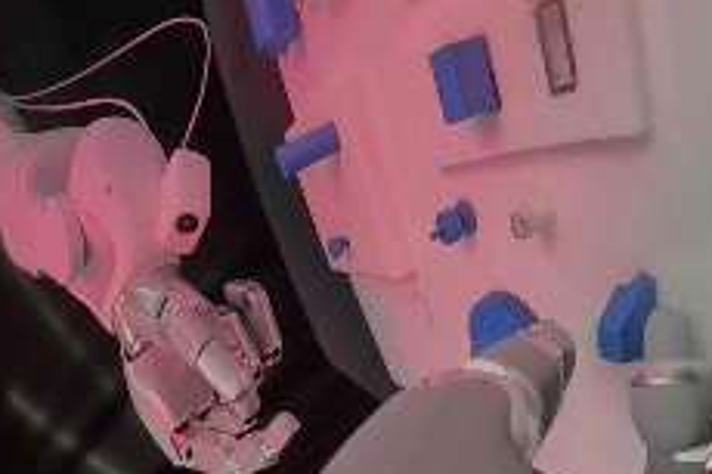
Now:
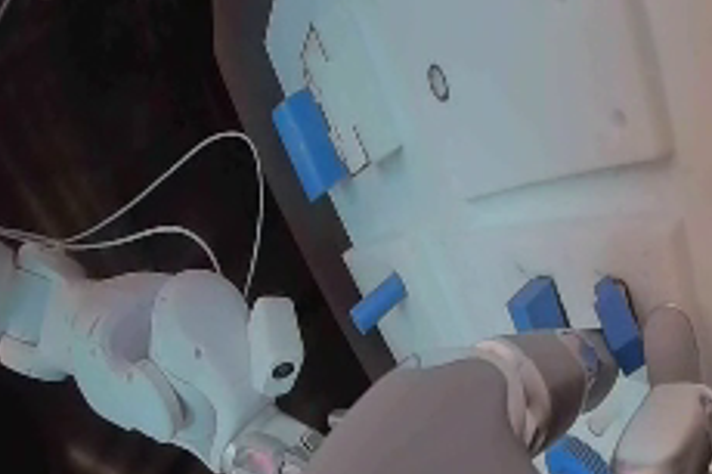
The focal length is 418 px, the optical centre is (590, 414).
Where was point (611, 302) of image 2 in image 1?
[540, 14]
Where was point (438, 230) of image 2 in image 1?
[376, 53]
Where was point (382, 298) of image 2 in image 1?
[310, 146]
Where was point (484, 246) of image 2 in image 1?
[418, 41]
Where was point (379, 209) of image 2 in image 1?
[324, 57]
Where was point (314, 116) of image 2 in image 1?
out of view
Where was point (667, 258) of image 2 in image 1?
out of view
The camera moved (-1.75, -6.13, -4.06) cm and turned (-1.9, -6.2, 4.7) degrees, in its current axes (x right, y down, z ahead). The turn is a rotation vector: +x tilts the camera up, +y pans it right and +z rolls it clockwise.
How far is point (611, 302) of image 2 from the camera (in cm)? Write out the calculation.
Same point in image 1: (540, 14)
Lens distortion: too large to triangulate
Depth ~ 13.4 cm
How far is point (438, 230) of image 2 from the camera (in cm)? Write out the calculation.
Same point in image 1: (376, 53)
Lens distortion: too large to triangulate
Depth ~ 21.0 cm
